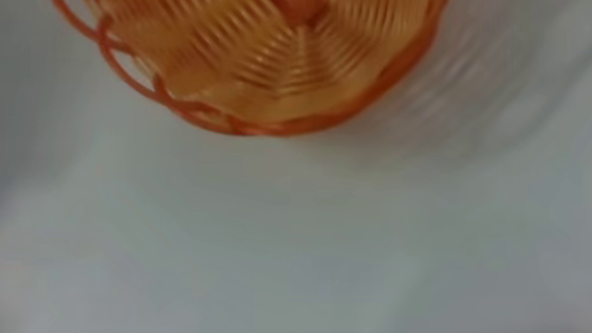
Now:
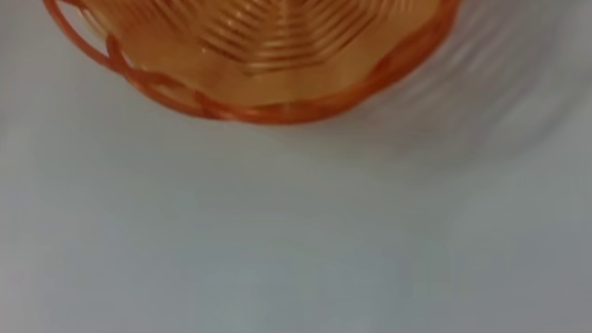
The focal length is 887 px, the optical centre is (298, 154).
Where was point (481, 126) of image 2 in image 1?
[475, 128]
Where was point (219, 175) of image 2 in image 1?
[256, 187]
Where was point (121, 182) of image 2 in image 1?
[175, 200]
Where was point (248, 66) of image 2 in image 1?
[275, 92]
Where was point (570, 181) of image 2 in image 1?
[554, 168]
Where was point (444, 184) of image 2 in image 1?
[446, 179]
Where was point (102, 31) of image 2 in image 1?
[149, 72]
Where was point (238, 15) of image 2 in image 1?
[265, 51]
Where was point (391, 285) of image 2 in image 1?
[405, 269]
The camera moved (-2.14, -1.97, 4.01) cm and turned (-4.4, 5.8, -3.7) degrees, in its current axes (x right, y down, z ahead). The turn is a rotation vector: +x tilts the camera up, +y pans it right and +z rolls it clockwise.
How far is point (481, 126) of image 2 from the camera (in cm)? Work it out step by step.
Same point in image 1: (475, 128)
Lens distortion: small
Without the rotation = (475, 128) rotated by (4.4, -5.8, 3.7) degrees = (387, 69)
Disparity in x = 387 - 481 = -94 px
Pixels from centre = 387 - 298 = 89 px
Depth = (focal length · move right - pixels from centre · move ahead) / disparity = (887 · (-2.14) - 89 · 4.01) / (-94) = (-1898.18 - 356.89) / (-94) = -2255.07 / (-94) = 24.0 cm
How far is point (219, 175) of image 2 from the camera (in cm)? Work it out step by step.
Same point in image 1: (256, 187)
Lens distortion: small
Without the rotation = (256, 187) rotated by (4.4, -5.8, 3.7) degrees = (165, 113)
Disparity in y = 113 - 175 = -62 px
Pixels from centre = 113 - 154 = -41 px
Depth = (focal length · move down - pixels from centre · move ahead) / disparity = (887 · (-1.97) - (-41) · 4.01) / (-62) = (-1747.39 - (-164.41)) / (-62) = -1582.98 / (-62) = 25.5 cm
